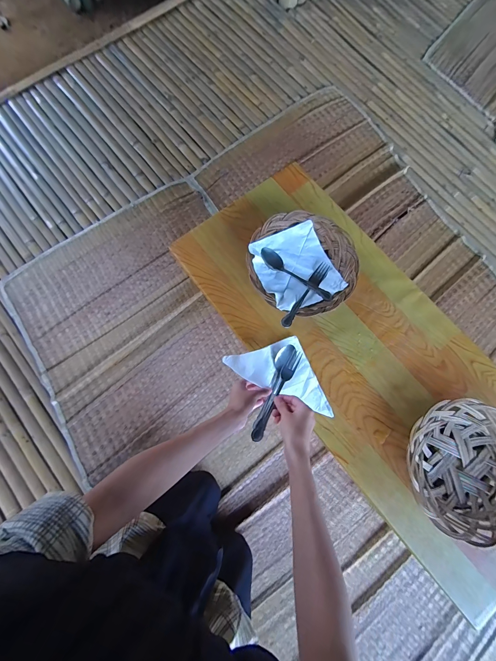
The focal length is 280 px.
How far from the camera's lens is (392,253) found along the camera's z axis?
3.251 ft

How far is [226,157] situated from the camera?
1.038m

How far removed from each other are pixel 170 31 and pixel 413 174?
1185mm

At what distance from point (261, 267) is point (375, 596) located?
91.1 centimetres

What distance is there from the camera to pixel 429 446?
546 mm

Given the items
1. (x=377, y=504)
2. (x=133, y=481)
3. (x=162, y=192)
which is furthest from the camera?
(x=162, y=192)

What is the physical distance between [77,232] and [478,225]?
4.777 ft

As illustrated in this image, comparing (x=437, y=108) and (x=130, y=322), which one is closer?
(x=130, y=322)

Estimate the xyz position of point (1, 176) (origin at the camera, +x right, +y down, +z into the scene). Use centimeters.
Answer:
(-91.3, -57.1, 102.9)

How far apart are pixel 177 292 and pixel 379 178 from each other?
0.869 meters

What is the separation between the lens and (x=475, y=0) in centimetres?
128.5

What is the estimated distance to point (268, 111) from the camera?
110.4 cm

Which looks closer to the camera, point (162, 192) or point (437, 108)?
point (162, 192)

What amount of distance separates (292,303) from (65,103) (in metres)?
1.285

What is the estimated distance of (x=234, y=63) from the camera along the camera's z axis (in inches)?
45.25

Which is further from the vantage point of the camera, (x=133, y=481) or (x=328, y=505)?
(x=328, y=505)

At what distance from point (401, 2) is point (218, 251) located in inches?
65.22

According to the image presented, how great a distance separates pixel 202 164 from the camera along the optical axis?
40.83 inches

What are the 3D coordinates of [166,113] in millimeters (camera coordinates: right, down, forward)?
(-321, -852, 1087)

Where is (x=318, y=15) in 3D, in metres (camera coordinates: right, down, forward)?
(0.313, -1.395, 1.227)

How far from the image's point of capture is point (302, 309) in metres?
0.580

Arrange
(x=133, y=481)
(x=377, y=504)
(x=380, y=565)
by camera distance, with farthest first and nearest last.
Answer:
(x=380, y=565) → (x=377, y=504) → (x=133, y=481)

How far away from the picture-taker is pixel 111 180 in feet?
3.324
